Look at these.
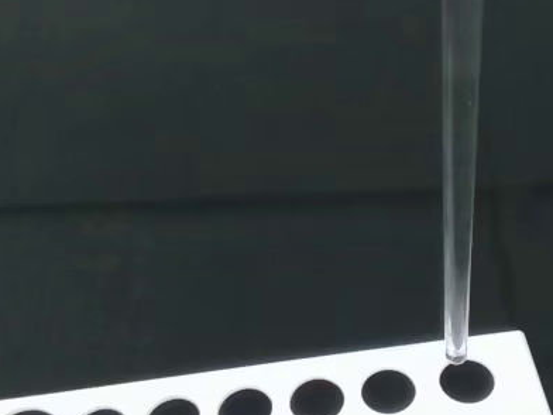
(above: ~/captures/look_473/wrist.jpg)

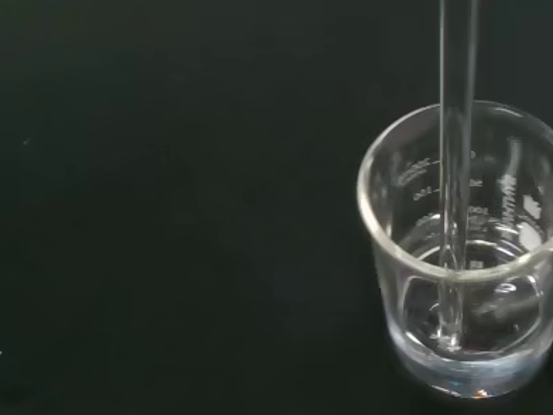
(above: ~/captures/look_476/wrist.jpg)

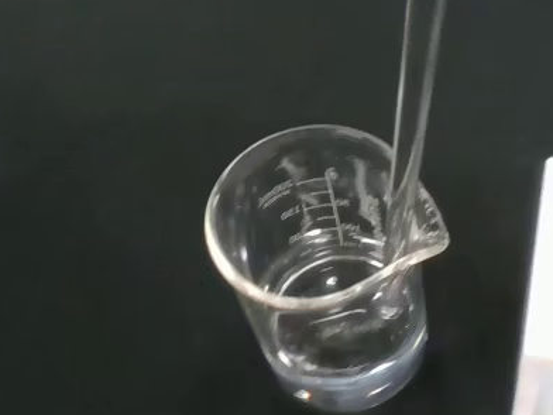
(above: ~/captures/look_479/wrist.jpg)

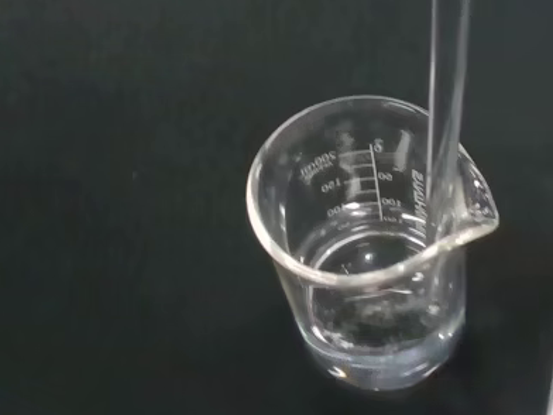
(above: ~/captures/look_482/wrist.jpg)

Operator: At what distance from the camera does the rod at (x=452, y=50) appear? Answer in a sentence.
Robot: The rod at (x=452, y=50) sits about 0.399 m away.
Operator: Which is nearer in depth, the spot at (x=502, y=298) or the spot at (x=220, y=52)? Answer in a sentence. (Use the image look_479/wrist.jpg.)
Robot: The closer one is the spot at (x=502, y=298).
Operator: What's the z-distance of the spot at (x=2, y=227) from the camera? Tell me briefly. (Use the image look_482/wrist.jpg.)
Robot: Roughly 0.388 m.
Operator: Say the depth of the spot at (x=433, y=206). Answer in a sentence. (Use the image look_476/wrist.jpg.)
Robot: Its depth is about 0.321 m.
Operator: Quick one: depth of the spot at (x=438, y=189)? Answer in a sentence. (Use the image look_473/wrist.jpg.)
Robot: The spot at (x=438, y=189) sits about 0.555 m away.
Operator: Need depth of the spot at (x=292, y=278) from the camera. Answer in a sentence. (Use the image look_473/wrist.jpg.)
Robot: Its depth is about 0.513 m.
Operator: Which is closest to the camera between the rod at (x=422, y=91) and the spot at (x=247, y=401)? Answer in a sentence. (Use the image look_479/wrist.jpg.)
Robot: That would be the spot at (x=247, y=401).
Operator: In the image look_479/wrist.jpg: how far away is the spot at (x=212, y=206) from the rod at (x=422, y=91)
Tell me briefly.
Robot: Best guess: 0.170 m.
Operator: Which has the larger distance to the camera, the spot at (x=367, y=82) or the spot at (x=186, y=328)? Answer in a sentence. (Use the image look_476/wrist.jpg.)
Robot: The spot at (x=367, y=82) is the more distant one.
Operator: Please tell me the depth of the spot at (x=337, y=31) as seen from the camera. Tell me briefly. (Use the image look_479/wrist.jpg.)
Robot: Roughly 0.441 m.
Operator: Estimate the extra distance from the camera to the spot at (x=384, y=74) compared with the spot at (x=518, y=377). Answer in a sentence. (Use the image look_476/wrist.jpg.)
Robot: The spot at (x=384, y=74) is farther by 0.111 m.
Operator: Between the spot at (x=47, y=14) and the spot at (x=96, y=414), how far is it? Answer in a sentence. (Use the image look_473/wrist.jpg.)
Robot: It comes to 0.494 m.
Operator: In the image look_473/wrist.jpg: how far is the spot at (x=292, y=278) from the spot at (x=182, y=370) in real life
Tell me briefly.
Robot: Around 0.085 m, point to point.
